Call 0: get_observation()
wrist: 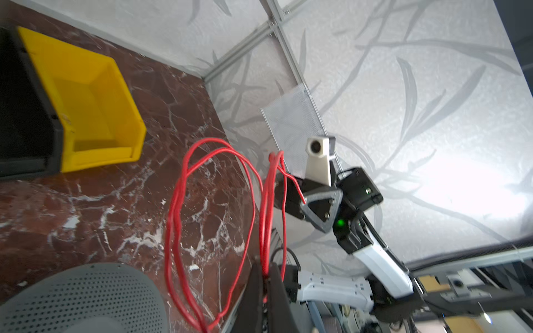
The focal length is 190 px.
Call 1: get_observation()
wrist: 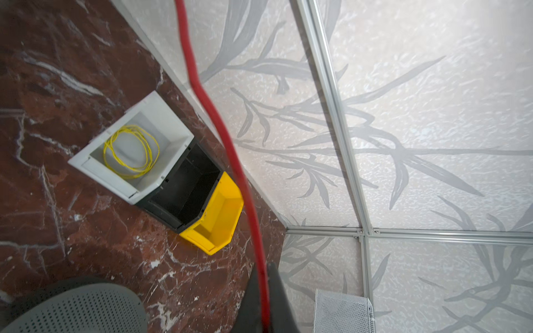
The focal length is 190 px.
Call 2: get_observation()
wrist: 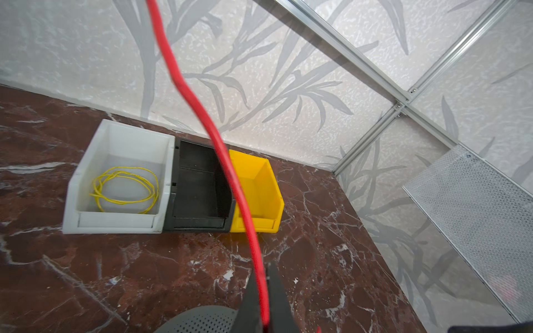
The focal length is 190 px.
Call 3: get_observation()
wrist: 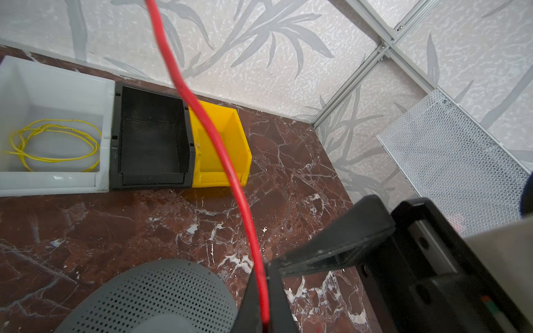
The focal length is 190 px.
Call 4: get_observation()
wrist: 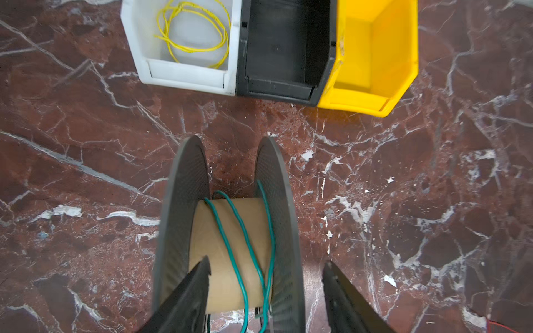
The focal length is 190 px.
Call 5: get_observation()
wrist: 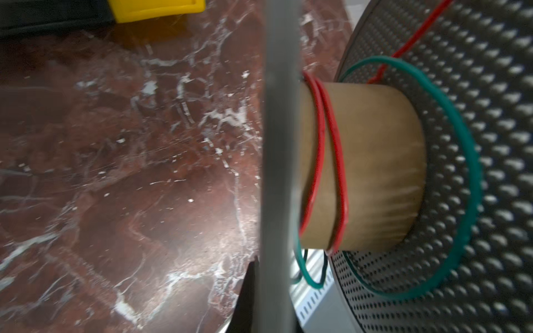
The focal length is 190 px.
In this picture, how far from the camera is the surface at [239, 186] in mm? 319
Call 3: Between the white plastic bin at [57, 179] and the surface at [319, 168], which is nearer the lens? white plastic bin at [57, 179]
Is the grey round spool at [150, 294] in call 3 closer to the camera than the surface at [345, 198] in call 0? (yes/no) yes
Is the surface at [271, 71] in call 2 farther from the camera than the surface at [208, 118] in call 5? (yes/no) yes
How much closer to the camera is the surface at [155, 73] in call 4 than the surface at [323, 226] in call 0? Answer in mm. 46
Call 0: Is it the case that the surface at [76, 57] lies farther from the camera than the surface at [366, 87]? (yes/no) no
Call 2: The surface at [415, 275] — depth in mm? 619
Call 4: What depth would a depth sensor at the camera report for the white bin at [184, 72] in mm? 237
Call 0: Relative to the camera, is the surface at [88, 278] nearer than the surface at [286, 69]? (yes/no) yes
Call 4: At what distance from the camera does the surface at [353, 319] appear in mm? 62
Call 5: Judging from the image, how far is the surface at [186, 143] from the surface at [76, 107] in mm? 126
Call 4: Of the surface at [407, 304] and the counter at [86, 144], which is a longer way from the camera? surface at [407, 304]
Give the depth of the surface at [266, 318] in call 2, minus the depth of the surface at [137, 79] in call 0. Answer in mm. -431
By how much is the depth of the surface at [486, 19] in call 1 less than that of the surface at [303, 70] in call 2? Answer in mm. 243
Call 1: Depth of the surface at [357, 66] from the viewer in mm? 414
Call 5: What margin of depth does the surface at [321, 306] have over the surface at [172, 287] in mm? 130
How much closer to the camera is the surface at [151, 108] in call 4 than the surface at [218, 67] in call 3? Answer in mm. 286
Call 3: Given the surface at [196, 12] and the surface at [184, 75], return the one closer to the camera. surface at [196, 12]
